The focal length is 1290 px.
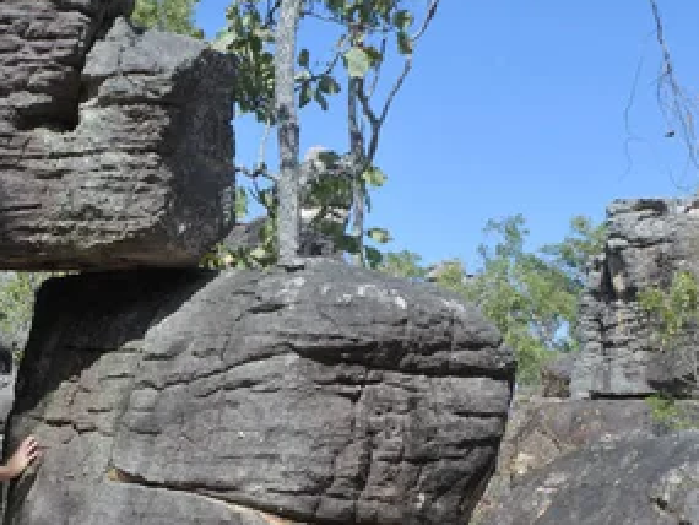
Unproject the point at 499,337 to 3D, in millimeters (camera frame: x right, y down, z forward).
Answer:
(629, 320, 5569)

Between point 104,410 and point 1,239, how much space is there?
0.87 m

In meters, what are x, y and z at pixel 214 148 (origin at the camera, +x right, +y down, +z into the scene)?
(-0.60, -0.51, 5.72)

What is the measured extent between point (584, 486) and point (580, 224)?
37.4 m

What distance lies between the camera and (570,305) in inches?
1561

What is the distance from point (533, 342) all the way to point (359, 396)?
3030 centimetres

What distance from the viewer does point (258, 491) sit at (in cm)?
501

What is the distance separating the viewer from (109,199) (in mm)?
5298

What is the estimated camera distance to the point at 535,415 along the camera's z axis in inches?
668

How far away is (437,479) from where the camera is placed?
17.5ft

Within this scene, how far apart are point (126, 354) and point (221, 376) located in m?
0.58

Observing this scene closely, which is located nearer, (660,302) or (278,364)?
(278,364)

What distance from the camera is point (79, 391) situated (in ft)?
18.6

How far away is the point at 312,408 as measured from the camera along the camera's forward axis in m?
5.11

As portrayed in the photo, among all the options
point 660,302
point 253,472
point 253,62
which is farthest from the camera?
point 660,302

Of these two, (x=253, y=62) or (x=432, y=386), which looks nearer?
(x=432, y=386)

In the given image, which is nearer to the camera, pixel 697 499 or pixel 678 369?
pixel 697 499

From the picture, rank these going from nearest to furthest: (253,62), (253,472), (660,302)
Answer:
1. (253,472)
2. (253,62)
3. (660,302)

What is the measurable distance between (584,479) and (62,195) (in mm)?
2801

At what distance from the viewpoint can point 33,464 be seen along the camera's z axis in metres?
5.62

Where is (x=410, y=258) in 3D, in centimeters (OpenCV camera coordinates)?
(158, -8, 3423)

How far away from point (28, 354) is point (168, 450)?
3.76 ft

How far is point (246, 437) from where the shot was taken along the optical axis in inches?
200
